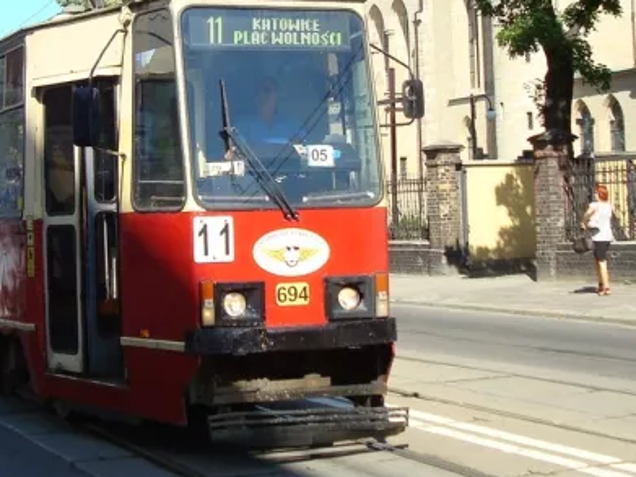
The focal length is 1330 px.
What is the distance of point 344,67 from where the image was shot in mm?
9004

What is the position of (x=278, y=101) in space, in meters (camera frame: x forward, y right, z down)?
(8.73, -0.26, -0.90)

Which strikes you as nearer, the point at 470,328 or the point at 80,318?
the point at 80,318

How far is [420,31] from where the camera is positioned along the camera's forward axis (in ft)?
182

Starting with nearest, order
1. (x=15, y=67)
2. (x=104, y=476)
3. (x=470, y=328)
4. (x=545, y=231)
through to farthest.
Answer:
(x=104, y=476) → (x=15, y=67) → (x=470, y=328) → (x=545, y=231)

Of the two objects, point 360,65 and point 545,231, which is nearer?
point 360,65

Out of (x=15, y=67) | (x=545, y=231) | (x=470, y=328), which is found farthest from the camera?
(x=545, y=231)

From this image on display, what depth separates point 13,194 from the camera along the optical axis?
10405 mm

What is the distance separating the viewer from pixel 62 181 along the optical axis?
380 inches

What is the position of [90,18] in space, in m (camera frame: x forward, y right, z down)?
(9.32, -1.63, -1.57)

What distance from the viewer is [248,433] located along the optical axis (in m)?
8.49

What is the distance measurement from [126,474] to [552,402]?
4.37 meters

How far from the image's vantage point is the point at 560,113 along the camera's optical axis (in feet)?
90.5

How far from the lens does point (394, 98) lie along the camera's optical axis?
88.1 ft

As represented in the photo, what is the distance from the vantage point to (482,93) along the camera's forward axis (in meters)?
52.0

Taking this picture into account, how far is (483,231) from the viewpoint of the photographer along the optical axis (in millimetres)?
30472

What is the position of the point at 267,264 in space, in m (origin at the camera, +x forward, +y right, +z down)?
(8.45, -0.32, 0.16)

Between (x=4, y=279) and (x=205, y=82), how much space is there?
3.09 metres

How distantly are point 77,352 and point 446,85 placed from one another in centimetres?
4618

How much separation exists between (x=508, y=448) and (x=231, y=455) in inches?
73.1

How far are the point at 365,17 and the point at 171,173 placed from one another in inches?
76.2

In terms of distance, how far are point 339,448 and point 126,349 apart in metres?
1.58

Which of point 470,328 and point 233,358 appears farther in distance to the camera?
point 470,328
